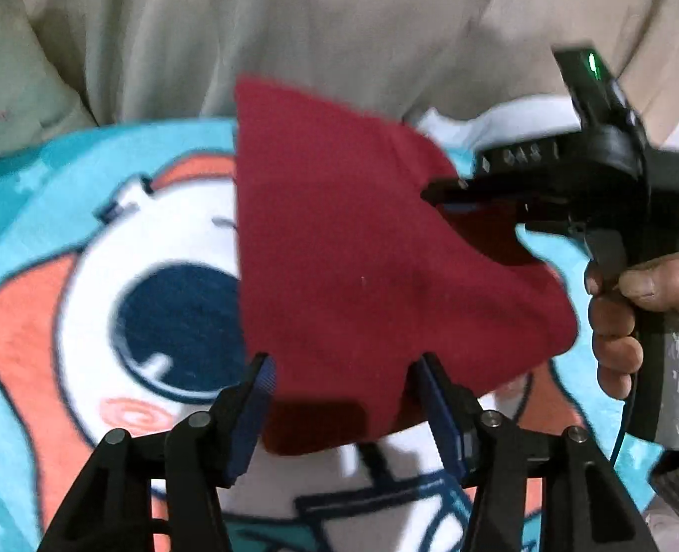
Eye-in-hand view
For this image, determine the depth of the beige sheet at <348, 18>. [centimetres] Leave out the unit.
22.9
How far from the camera would you say pixel <533, 81> is? [centimetres] Leave out the unit.
28.6
Compute the depth of pixel <361, 76> in camera coordinates. [centimetres] Leave out the unit.
29.7
Distance of pixel <322, 512> from the lens? [centimetres] Leave out the unit.
13.4
Depth reading at pixel <131, 414>? [centimetres] Leave out the unit.
13.4
Looking at this photo, what's the depth of pixel <314, 501>? [centimetres] Leave out the unit.
13.6
3 centimetres: is pixel <490, 477> farther than that from the camera? Write 1 for yes and 0 for no.
1
